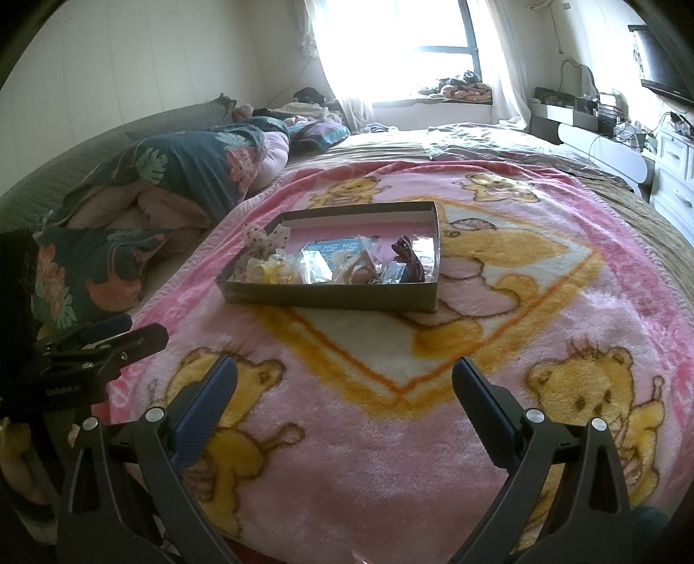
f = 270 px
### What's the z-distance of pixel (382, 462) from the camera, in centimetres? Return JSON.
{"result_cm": 16.0}

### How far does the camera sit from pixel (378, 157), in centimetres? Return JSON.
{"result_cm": 96.4}

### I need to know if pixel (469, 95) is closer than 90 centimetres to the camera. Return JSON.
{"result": false}

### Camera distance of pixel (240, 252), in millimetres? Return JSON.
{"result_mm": 412}

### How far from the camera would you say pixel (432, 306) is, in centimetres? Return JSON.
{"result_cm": 27.4}

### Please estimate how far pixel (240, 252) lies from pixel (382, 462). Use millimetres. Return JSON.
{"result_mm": 369}

